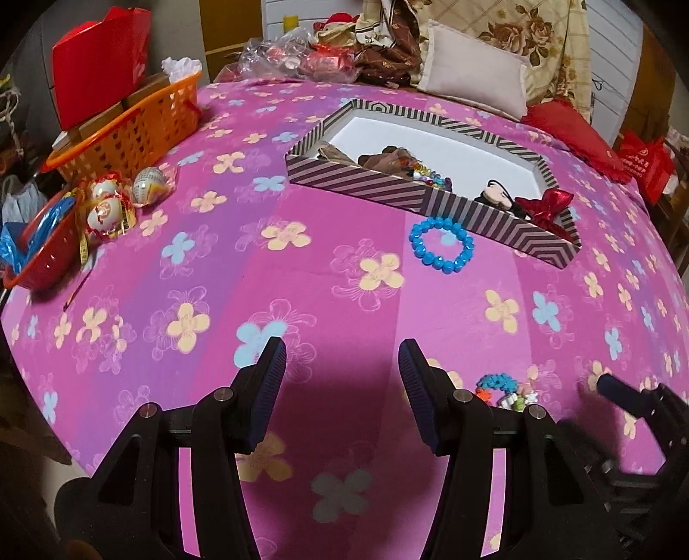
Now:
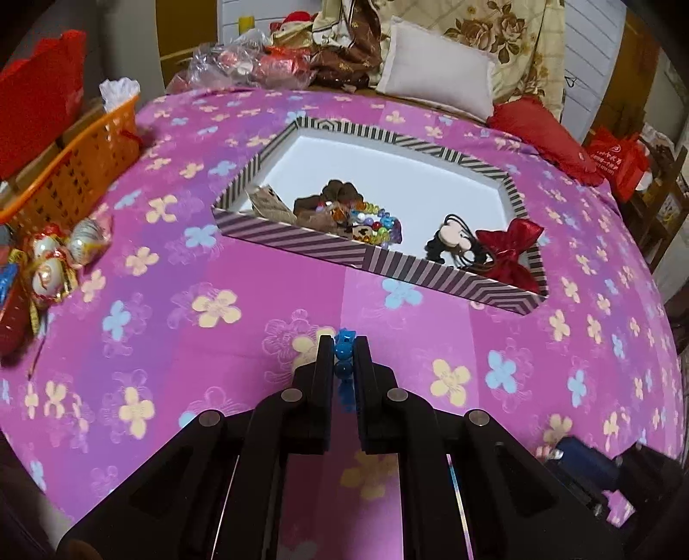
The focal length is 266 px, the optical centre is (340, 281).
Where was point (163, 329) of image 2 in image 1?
[229, 252]
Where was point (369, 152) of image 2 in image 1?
[418, 132]
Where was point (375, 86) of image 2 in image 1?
[416, 85]
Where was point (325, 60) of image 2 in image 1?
[369, 58]
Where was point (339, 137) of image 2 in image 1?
[390, 118]
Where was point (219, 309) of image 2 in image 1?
[289, 236]
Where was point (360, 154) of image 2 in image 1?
[409, 133]
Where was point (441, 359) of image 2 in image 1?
[492, 290]
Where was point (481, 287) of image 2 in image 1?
[523, 232]
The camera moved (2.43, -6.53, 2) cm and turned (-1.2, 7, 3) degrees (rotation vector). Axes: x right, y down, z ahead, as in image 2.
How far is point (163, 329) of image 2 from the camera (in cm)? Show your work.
Same point in image 1: (229, 252)
Lens distortion: too large to triangulate
Depth ~ 18.6 cm
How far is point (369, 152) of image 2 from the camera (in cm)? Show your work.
Same point in image 1: (418, 132)
Lens distortion: too large to triangulate
Depth ~ 35.1 cm
